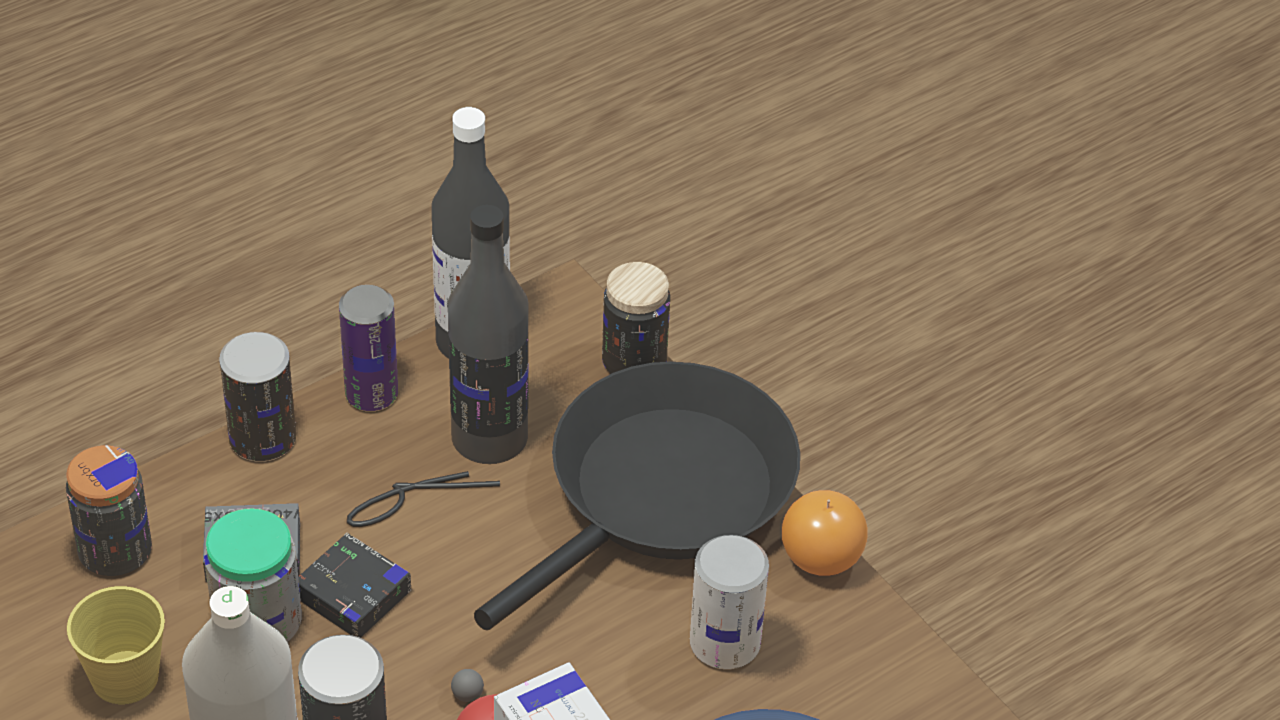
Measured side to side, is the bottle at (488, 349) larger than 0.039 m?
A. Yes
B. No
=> A. Yes
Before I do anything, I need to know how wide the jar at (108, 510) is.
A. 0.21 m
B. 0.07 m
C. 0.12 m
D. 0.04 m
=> B. 0.07 m
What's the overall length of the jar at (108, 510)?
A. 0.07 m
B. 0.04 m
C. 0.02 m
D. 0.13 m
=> D. 0.13 m
